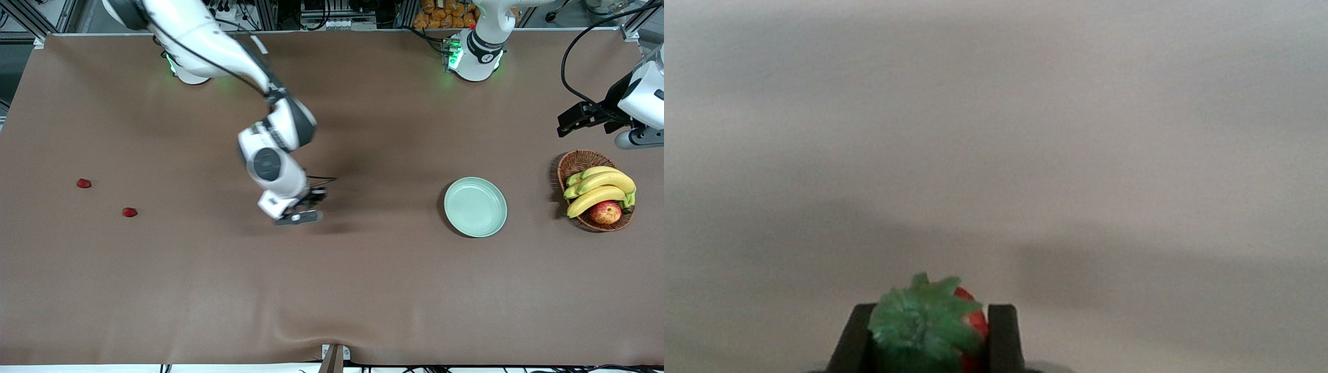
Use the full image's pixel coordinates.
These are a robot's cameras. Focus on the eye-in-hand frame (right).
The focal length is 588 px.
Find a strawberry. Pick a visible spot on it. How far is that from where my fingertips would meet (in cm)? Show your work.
Where the fingertips would meet: pixel (934, 334), depth ≈ 16.4 cm
Strawberry: pixel (928, 356), depth ≈ 13.4 cm
Ahead = object depth - fingertip depth = 13.4 - 16.4 = -3.0 cm
Right of the fingertips ≈ 0.0 cm
Down from the fingertips ≈ -0.6 cm
Straight-line distance = sqrt(ahead^2 + right^2 + down^2) = sqrt((-3.0)^2 + 0.0^2 + (-0.6)^2) = 3.1 cm
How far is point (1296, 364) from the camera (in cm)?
20.9
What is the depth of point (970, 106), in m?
0.212
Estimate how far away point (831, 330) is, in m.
0.238
